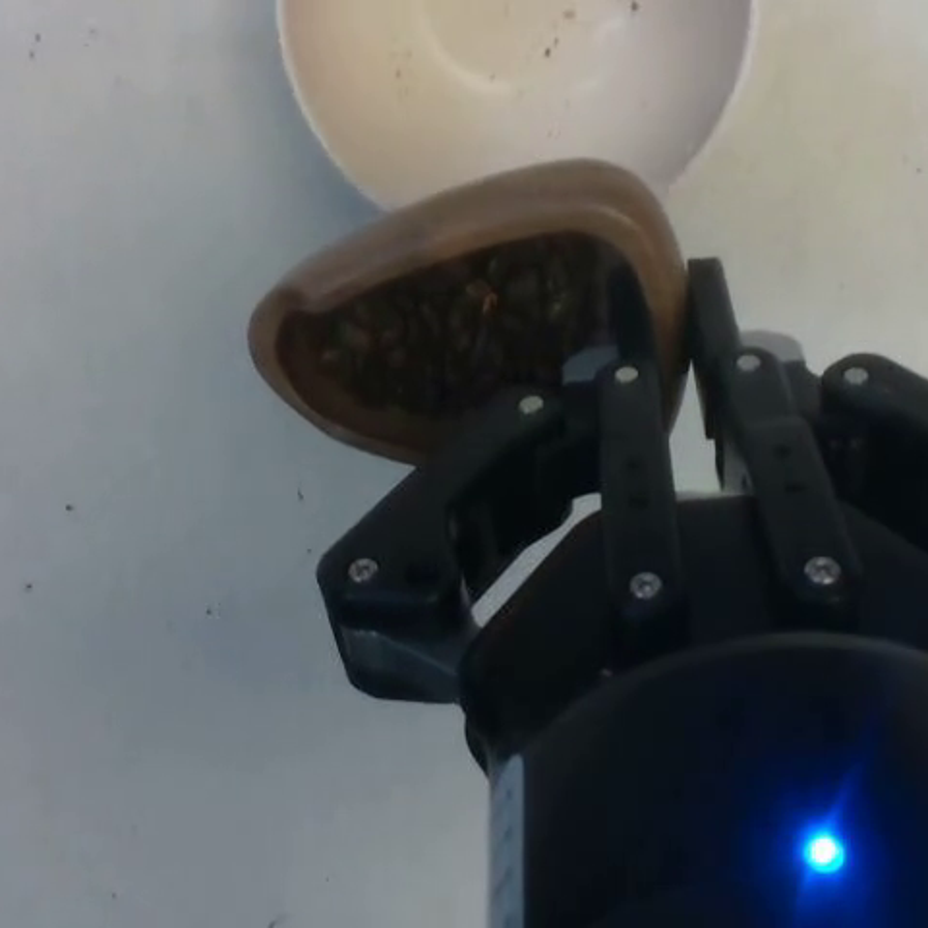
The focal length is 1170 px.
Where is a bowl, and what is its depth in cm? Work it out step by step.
Pixel: (426, 97)
Edges: (300, 104), (725, 104)
Apparent size = 725 - 300 = 425 px
True size: about 11.4 cm
Distance from the camera = focal length * true size / apparent size = 1170 * 11.4 / 425 = 31.4 cm
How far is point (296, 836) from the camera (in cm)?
55.4
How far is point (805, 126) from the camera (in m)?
0.360
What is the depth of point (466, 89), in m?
0.349
